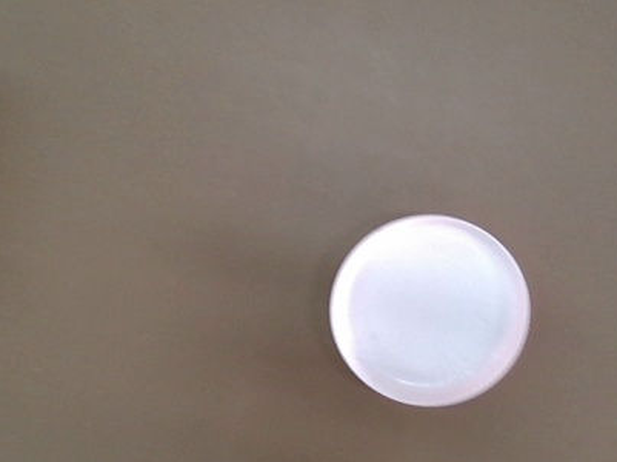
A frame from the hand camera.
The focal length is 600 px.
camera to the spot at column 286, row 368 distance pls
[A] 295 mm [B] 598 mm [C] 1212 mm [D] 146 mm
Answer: [B] 598 mm
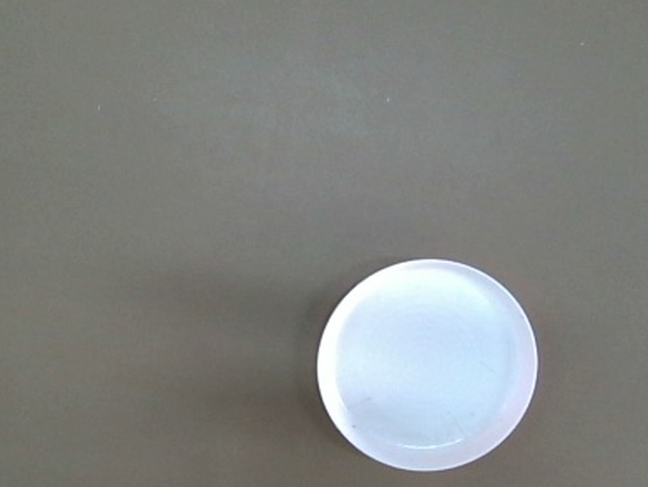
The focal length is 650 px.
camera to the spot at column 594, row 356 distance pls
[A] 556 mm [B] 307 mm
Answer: [A] 556 mm
